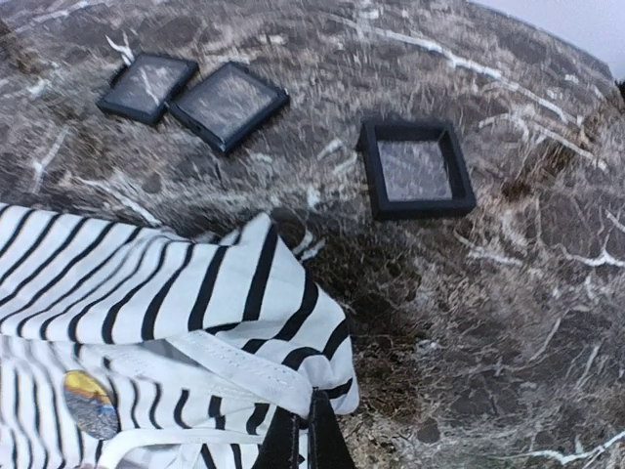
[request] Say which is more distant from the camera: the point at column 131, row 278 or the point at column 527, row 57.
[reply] The point at column 527, row 57.
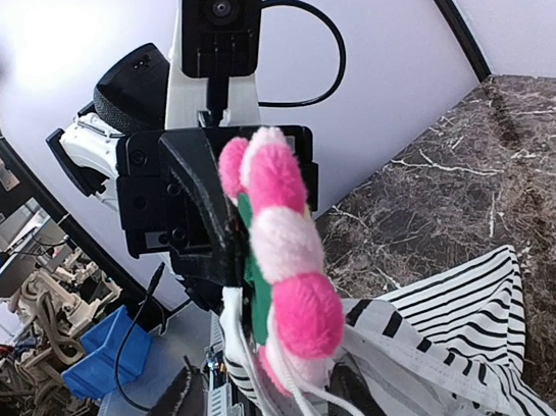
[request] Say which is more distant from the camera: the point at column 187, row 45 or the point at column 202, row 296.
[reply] The point at column 202, row 296.
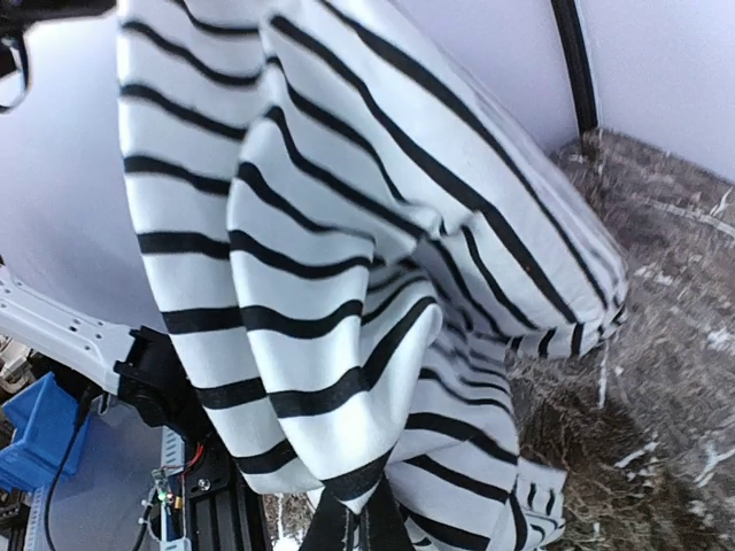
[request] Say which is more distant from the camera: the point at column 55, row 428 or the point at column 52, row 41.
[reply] The point at column 55, row 428.
